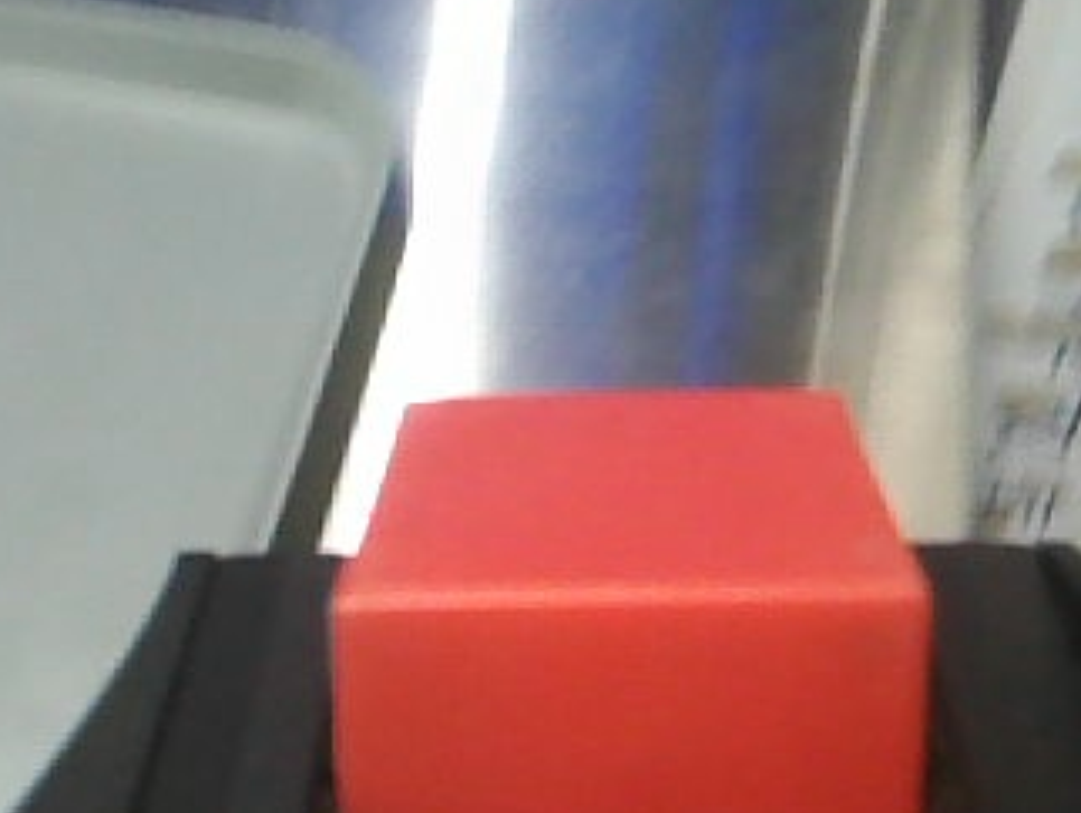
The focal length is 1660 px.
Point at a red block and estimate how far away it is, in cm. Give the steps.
Position in the image: (636, 613)
Edge pixels: (337, 734), (921, 734)
Apparent size = 921 - 337 = 584 px
Physical size ≈ 3.2 cm
Depth = focal length * physical size / apparent size = 1660 * 3.2 / 584 = 9.1 cm
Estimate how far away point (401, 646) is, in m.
0.09
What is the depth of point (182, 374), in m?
0.32
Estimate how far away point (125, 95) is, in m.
0.36
